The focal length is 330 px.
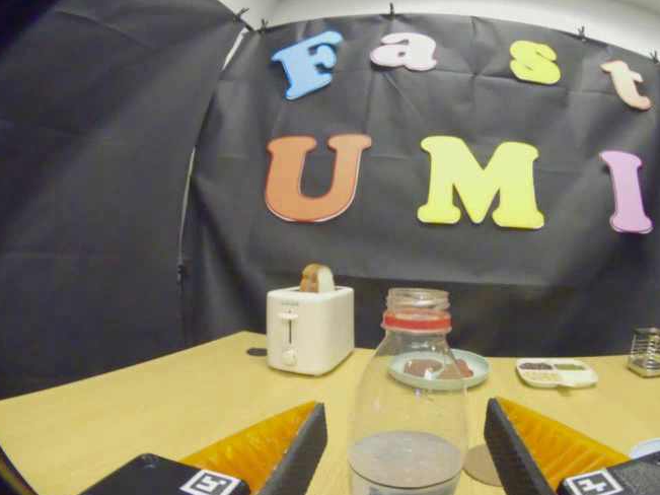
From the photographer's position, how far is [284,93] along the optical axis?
1.042m

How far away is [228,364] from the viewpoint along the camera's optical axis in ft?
1.942

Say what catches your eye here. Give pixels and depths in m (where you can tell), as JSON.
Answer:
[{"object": "wooden table", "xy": [152, 409], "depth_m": 0.344}, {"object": "white toaster", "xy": [309, 330], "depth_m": 0.551}, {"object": "green plate", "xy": [440, 369], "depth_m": 0.128}, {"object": "round brown coaster", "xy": [483, 466], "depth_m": 0.220}, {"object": "bottle", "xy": [408, 429], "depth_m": 0.117}, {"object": "wire holder", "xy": [649, 352]}]

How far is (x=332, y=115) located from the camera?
3.215 feet

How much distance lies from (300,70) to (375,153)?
51.5 centimetres

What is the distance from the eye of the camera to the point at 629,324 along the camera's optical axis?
0.612 meters

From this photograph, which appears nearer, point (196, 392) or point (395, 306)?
point (395, 306)

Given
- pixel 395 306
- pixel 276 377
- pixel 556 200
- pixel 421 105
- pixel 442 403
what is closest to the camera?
pixel 442 403

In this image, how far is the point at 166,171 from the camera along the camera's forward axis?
90.8cm

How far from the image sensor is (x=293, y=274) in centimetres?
90.1

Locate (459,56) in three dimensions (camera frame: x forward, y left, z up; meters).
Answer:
(0.918, -0.393, 0.788)

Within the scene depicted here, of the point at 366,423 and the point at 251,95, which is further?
the point at 251,95

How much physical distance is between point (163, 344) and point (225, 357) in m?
0.393

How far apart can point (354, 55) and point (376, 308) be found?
3.278ft

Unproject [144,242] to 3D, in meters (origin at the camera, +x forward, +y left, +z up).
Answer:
(0.851, 0.540, 0.030)

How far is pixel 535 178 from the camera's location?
0.778 metres

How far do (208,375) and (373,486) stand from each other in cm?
47.0

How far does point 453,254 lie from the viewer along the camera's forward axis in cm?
79.3
